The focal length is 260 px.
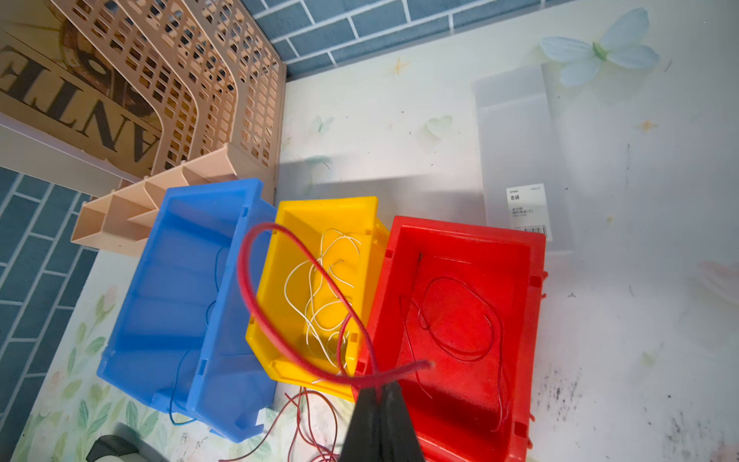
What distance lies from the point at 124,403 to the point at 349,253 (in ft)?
1.362

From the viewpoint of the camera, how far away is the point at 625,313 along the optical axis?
0.729ft

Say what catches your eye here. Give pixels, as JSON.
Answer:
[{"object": "red cable", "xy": [400, 374]}]

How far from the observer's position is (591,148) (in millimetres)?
274

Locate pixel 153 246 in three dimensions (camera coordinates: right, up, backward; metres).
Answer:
(-0.259, -0.008, -0.306)

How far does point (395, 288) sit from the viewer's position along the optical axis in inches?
9.48

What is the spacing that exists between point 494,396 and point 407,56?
44.9cm

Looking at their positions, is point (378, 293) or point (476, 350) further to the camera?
point (476, 350)

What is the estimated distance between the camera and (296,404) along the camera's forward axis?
0.979 feet

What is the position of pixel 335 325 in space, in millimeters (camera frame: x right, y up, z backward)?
(-44, -95, -309)

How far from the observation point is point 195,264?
350 millimetres

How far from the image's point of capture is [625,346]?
0.707ft

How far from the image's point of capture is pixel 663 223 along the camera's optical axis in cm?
23.2

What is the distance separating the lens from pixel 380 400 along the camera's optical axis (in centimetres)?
8.1

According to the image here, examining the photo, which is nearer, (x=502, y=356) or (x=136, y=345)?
(x=502, y=356)

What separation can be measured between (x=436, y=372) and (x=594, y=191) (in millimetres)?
231

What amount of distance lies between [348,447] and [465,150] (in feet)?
1.073

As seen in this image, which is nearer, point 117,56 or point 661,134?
point 661,134
